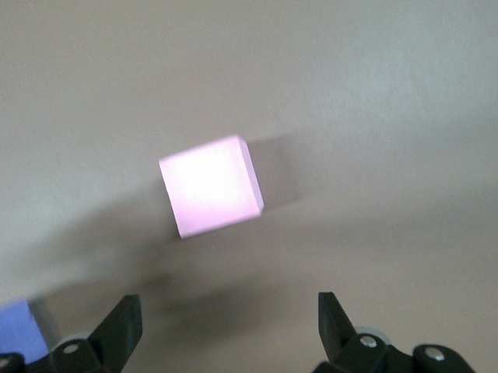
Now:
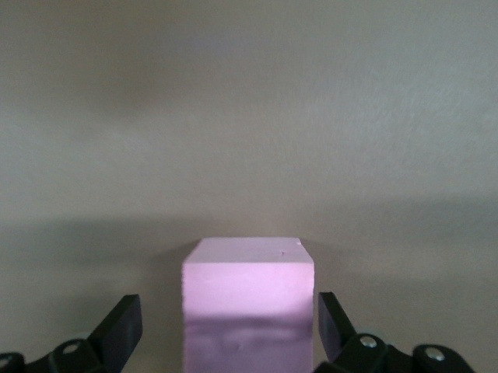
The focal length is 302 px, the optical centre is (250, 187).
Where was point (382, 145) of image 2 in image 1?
hidden
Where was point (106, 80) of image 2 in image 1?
out of view
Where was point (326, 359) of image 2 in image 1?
on the gripper
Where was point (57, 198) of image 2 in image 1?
out of view
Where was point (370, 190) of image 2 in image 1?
hidden
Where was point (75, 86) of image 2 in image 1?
out of view
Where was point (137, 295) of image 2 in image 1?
on the gripper
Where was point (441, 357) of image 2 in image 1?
on the gripper
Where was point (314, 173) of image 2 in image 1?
hidden
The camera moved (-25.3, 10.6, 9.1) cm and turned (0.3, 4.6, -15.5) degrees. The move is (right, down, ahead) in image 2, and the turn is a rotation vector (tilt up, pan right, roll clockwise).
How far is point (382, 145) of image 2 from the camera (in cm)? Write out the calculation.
In image 1: hidden, so can't triangulate
Depth by eye ≈ 19.4 cm
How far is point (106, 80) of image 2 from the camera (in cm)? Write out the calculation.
In image 1: out of view, so can't triangulate
Depth by eye ≈ 19.5 cm
